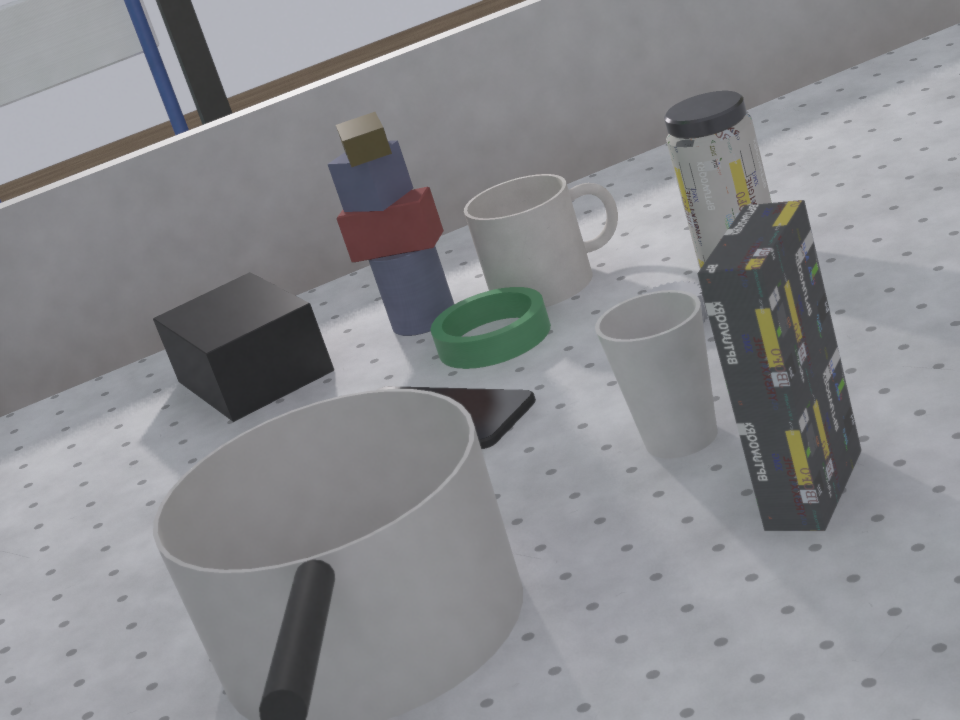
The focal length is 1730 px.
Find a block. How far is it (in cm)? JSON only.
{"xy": [363, 139], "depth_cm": 139.2}
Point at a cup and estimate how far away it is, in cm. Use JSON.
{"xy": [662, 369], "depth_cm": 111.5}
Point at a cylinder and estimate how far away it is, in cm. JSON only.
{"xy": [412, 290], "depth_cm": 144.8}
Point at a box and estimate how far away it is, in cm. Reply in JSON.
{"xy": [244, 345], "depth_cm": 140.3}
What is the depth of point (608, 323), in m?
1.156
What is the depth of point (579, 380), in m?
1.299
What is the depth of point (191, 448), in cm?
139.3
